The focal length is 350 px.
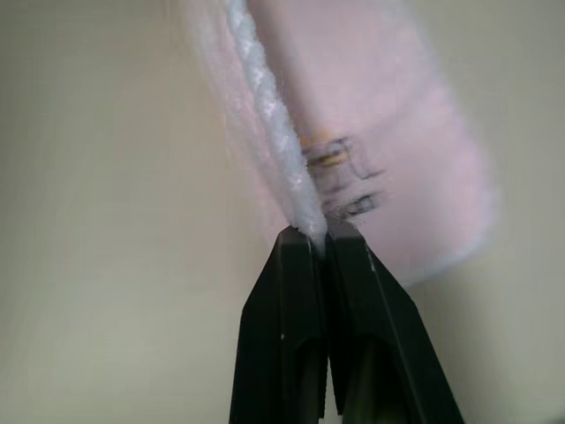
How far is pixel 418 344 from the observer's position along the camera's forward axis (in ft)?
0.20

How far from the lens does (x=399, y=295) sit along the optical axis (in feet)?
0.22

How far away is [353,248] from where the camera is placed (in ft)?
0.24

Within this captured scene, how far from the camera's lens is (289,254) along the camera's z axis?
0.236 feet

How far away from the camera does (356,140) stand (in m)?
0.21
